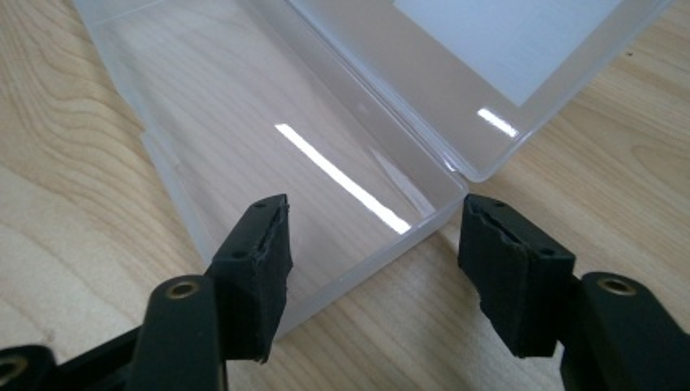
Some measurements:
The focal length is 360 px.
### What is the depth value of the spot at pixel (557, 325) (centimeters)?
6.8

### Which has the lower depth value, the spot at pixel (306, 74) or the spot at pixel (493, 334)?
spot at pixel (493, 334)

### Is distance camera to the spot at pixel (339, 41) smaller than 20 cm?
Yes.

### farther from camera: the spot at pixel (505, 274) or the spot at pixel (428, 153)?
spot at pixel (428, 153)

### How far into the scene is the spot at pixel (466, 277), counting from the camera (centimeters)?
10.7

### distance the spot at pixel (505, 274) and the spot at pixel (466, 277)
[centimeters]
3.6

